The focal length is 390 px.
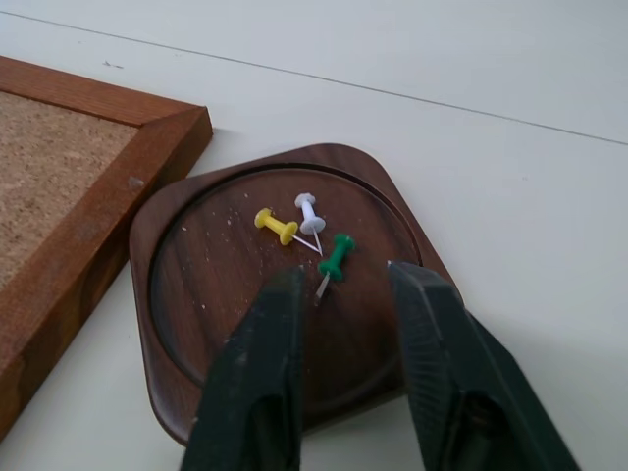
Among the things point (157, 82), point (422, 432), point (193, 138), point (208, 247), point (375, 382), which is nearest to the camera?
point (422, 432)

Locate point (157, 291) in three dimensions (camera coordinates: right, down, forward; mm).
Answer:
(-44, 16, 113)

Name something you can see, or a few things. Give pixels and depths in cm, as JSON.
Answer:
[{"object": "tray", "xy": [197, 323], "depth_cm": 10.9}]

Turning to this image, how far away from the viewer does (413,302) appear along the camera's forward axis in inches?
3.16

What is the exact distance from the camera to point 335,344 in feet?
0.348

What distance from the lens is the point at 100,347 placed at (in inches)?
4.45

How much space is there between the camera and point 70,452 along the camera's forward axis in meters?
0.097

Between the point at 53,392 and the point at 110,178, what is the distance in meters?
0.068

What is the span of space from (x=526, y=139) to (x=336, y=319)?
122 mm

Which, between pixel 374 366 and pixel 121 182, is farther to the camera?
pixel 121 182

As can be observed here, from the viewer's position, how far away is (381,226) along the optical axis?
128 millimetres

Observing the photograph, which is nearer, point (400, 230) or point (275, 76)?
point (400, 230)

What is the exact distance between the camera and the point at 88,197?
12.7 centimetres

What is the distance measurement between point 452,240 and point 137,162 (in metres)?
0.114

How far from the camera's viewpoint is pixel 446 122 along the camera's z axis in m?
0.171

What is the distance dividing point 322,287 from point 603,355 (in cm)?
8.6

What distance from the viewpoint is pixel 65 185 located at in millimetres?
132

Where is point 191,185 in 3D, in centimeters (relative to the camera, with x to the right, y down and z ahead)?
(-4.0, -1.8, 13.3)
